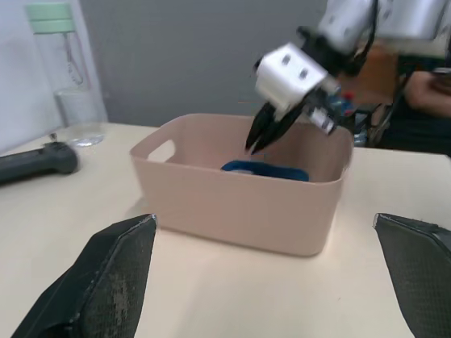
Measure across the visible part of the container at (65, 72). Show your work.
Real span: about 7.4 cm
Endpoints: (47, 78), (85, 67)
Span in pixels = sqrt((85 - 47)^2 + (78 - 67)^2) = 40 px
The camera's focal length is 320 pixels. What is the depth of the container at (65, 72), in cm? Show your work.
Depth = focal length * real span / span in pixels = 320 * 7.4 / 40 = 59.2 cm
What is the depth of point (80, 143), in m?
0.680
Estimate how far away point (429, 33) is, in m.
0.270
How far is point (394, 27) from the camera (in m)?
0.283
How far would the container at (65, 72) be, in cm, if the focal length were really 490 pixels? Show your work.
Depth = focal length * real span / span in pixels = 490 * 7.4 / 40 = 90.7 cm
